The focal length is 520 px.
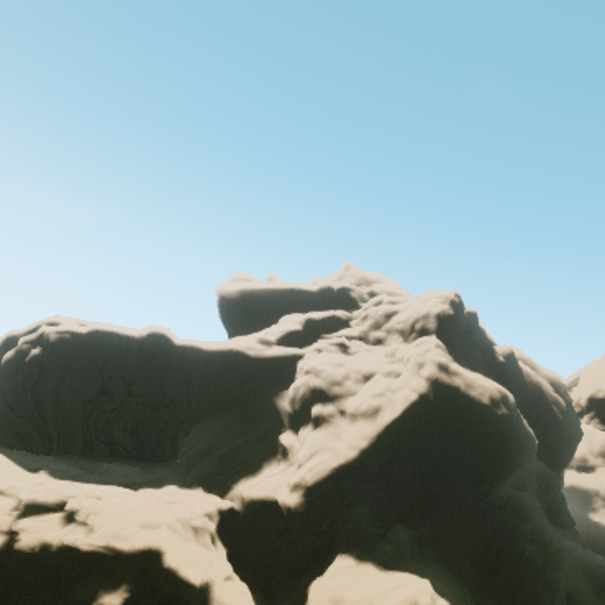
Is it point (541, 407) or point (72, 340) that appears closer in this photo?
point (72, 340)

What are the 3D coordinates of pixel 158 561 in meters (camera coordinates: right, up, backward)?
(-6.99, -12.75, -25.04)

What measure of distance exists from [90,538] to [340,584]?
13.2 m

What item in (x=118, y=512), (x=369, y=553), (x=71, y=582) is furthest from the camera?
(x=369, y=553)

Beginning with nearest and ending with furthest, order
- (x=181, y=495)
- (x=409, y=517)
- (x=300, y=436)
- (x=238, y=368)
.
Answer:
1. (x=181, y=495)
2. (x=409, y=517)
3. (x=300, y=436)
4. (x=238, y=368)

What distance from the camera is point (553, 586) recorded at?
3407cm

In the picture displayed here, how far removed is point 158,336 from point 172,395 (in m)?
5.58

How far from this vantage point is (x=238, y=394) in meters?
47.3

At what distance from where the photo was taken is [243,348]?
4855cm

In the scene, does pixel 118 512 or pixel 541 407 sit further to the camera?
pixel 541 407

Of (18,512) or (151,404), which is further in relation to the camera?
(151,404)

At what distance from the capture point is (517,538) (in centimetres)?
3619

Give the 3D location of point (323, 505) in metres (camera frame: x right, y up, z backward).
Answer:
(1.43, -13.82, -33.77)

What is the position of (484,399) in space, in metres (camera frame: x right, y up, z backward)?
(15.21, -8.18, -41.50)

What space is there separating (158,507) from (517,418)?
96.2 feet

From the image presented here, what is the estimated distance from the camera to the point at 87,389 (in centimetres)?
4752

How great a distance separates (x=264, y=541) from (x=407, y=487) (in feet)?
37.7

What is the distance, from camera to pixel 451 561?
34.1 metres

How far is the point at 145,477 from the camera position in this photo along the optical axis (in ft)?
129

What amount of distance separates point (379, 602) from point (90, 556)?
49.3 ft

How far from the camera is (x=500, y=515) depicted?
3854 centimetres

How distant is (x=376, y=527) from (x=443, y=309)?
26.3 meters

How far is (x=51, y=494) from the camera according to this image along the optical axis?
3011 cm
